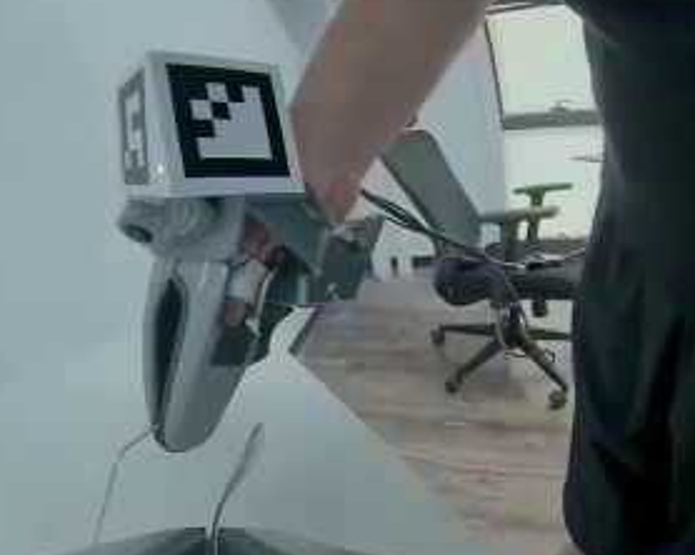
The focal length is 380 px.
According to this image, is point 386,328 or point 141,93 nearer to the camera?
point 141,93

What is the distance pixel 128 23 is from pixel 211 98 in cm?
118.6

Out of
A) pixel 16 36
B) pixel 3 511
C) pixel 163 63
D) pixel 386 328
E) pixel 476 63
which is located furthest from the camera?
pixel 476 63

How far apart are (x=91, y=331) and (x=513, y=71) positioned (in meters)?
2.886

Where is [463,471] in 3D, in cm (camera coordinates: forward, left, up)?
(100.4, -35.1, -52.3)

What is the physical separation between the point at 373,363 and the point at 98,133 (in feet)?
4.131

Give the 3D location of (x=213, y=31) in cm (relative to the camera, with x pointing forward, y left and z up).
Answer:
(139.5, 47.9, 104.3)

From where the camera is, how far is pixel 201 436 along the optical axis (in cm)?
16.9

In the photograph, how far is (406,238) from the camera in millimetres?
2357

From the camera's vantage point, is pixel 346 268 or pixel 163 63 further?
pixel 346 268

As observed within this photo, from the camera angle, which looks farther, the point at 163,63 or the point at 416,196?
the point at 416,196

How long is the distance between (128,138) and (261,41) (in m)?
2.064

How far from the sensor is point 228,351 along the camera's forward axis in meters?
0.163

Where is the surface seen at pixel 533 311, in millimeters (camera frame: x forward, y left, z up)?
(1409, -687, -107)

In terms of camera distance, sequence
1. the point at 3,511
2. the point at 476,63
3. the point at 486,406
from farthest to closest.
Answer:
1. the point at 476,63
2. the point at 486,406
3. the point at 3,511

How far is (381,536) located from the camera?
0.185 meters

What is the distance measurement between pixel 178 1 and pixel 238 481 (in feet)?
5.236

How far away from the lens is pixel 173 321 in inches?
8.05

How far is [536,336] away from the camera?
1486 mm

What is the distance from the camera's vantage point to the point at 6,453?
251mm

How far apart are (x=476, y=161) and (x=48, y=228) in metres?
2.282

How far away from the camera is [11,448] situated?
0.847 ft

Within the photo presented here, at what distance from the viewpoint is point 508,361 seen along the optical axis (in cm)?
146.2
